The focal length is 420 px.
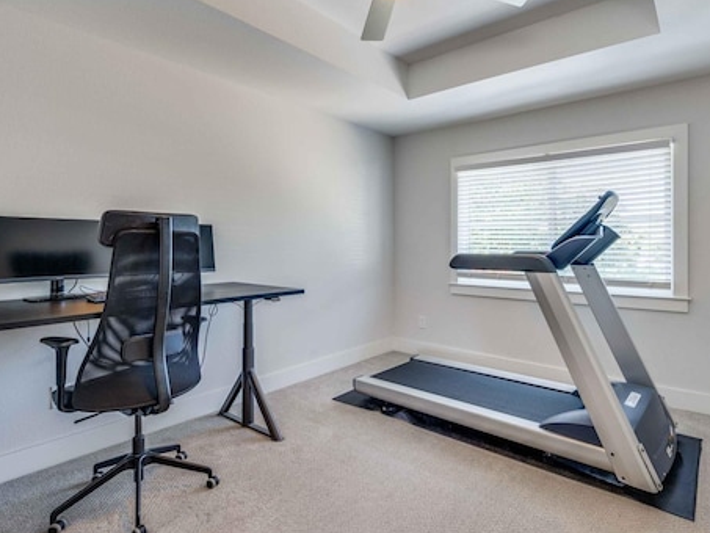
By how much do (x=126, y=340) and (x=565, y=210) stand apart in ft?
9.93

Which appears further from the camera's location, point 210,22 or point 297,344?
point 297,344

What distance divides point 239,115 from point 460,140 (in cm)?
196

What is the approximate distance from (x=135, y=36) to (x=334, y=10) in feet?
3.64

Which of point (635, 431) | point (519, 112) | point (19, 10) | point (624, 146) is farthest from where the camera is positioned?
point (519, 112)

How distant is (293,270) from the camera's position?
3.54 metres

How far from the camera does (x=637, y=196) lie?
110 inches

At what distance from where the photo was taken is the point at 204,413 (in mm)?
3031

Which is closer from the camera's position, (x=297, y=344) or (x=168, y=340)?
(x=168, y=340)

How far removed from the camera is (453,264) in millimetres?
2176

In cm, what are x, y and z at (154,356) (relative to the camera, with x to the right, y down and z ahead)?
(-81, 36, 188)

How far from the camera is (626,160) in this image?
9.31 ft

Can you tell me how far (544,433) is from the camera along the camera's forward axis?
2.13 metres

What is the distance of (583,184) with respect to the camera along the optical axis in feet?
10.1

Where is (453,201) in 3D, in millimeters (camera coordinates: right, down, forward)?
(961, -628, 3899)

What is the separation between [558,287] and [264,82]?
2.36m

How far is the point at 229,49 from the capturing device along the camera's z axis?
248 centimetres

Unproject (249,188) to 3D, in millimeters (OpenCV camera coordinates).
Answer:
(-749, -583, 3206)

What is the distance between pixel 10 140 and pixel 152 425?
68.5 inches

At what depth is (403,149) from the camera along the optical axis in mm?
4283

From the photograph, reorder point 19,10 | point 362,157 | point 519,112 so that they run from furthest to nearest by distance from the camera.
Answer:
1. point 362,157
2. point 519,112
3. point 19,10

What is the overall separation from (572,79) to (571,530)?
2.60 metres
